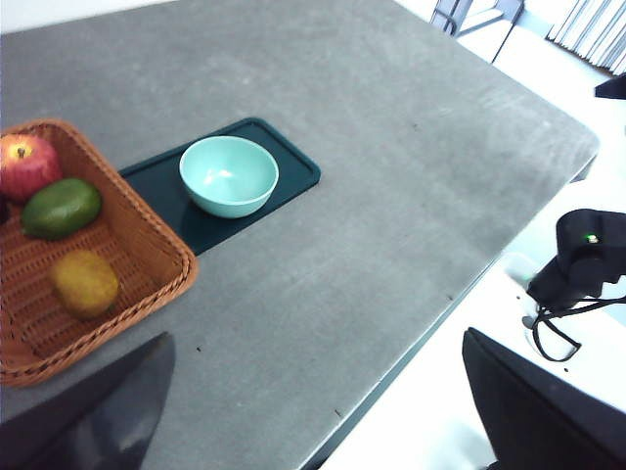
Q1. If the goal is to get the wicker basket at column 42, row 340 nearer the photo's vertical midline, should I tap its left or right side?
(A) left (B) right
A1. A

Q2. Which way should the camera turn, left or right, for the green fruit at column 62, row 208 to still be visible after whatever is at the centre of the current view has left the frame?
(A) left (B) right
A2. A

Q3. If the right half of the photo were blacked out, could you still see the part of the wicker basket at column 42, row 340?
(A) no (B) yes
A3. B

